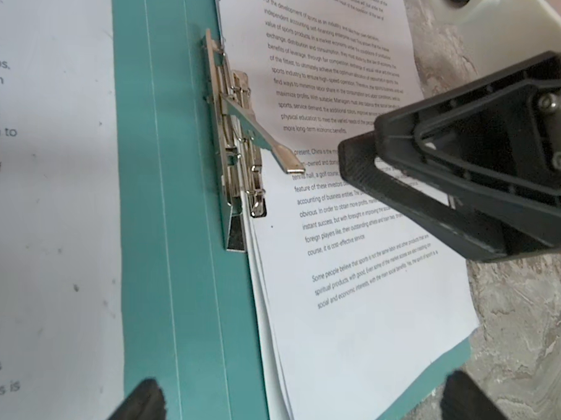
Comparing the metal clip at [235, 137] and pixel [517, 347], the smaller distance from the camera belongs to the metal clip at [235, 137].
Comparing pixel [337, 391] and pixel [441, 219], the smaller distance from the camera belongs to pixel [441, 219].
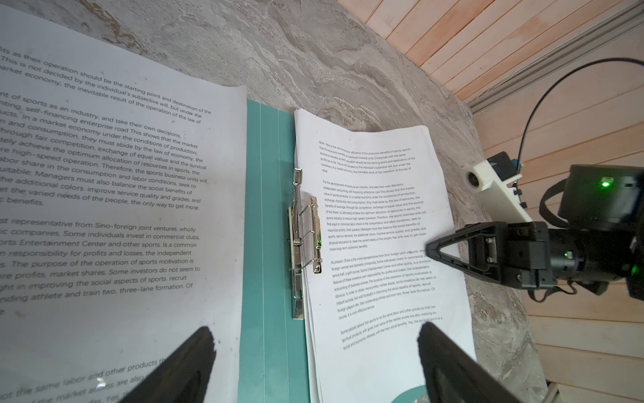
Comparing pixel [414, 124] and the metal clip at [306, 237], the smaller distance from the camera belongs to the metal clip at [306, 237].
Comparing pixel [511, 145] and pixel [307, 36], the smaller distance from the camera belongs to pixel [307, 36].
